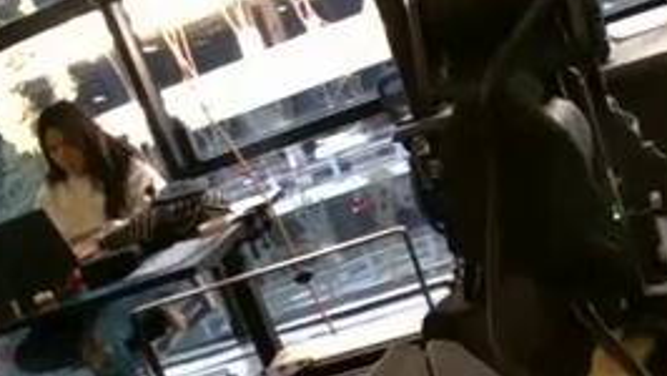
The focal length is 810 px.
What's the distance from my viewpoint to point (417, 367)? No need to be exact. 0.1 meters
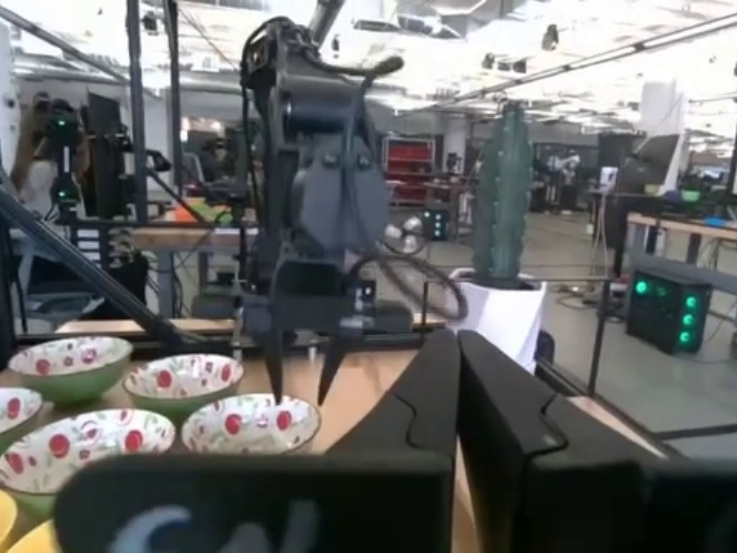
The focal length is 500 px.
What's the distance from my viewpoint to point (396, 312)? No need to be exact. 0.5 meters
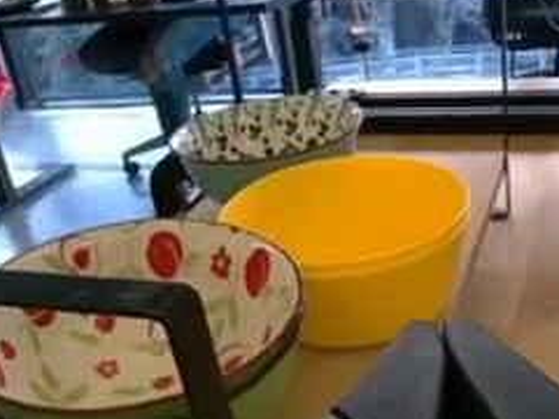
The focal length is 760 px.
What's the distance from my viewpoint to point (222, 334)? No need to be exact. 0.3 meters
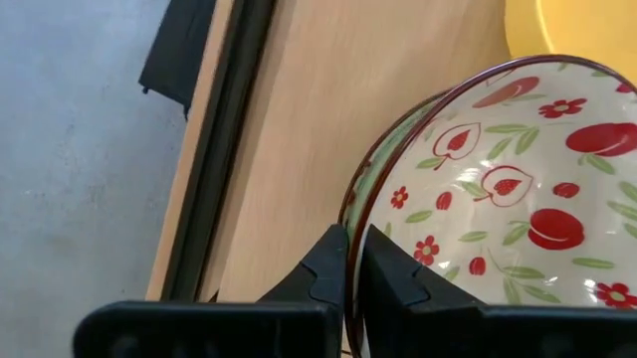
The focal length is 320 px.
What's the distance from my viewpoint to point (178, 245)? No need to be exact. 0.2 meters
